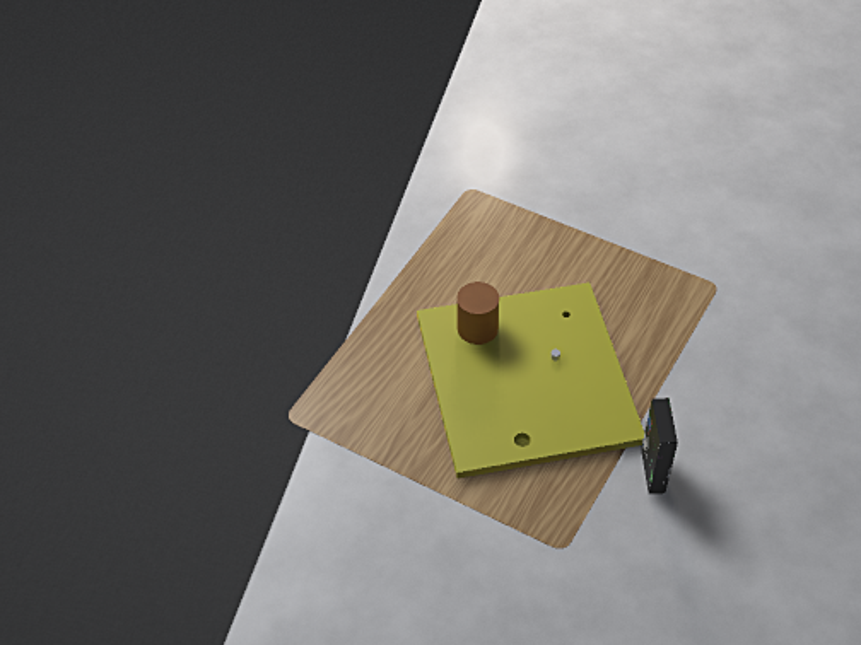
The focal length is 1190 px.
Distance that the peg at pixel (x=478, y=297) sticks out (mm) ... 44 millimeters
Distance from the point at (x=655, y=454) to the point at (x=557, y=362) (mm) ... 155 millimeters
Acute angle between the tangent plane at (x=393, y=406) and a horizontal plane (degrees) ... 0°
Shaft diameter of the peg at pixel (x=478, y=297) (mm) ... 39 millimeters
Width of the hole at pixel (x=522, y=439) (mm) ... 15 millimeters
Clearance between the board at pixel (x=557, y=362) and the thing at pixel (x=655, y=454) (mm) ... 5 millimeters
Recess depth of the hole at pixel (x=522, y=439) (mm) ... 8 millimeters
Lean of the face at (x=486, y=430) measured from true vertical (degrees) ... 90°
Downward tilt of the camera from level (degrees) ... 50°
